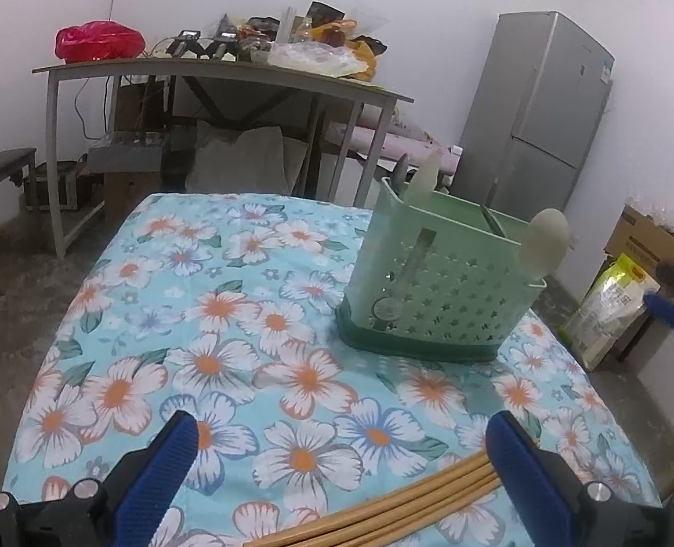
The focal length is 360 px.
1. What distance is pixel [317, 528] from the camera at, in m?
About 0.155 m from the camera.
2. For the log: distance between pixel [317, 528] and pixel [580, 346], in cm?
My estimate is 159.1 cm.
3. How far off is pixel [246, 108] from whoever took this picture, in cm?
Roughly 175.0 cm.
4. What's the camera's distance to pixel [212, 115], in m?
Estimated at 1.731 m.
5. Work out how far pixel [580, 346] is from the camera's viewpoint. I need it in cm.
129.8 cm from the camera.
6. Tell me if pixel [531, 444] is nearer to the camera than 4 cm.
No.
